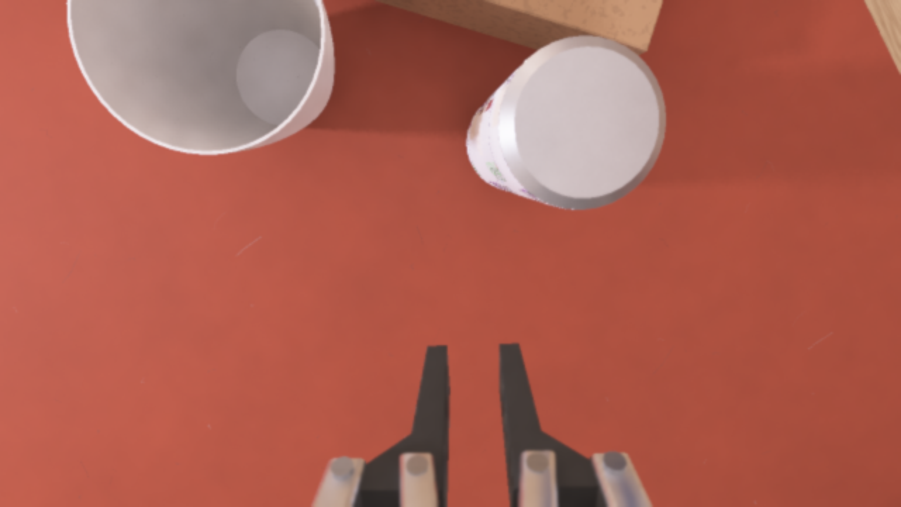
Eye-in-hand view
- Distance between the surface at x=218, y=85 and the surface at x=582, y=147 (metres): 0.192
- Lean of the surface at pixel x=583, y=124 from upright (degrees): 90
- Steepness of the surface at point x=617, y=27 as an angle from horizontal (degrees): 0
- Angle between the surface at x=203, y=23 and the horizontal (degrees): 80
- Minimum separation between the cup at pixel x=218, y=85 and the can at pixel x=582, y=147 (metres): 0.060
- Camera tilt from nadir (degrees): 10
